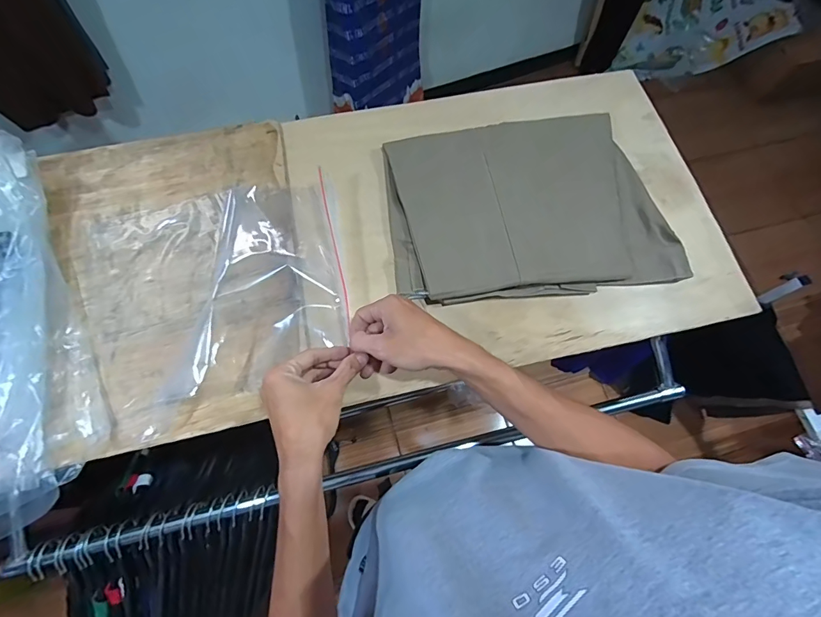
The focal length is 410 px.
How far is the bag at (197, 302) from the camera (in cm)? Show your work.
Opposite edges: (91, 341), (342, 281)
True size ≈ 30.8 cm
Size in pixels = sqrt((342 - 91)^2 + (341 - 281)^2) = 258 px
Distance from the camera = focal length * true size / size in pixels = 410 * 30.8 / 258 = 48.9 cm
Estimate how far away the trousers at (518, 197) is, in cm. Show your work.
Opposite edges: (384, 145), (691, 275)
True size ≈ 43.7 cm
Size in pixels = sqrt((691 - 384)^2 + (275 - 145)^2) = 333 px
Distance from the camera = focal length * true size / size in pixels = 410 * 43.7 / 333 = 53.8 cm
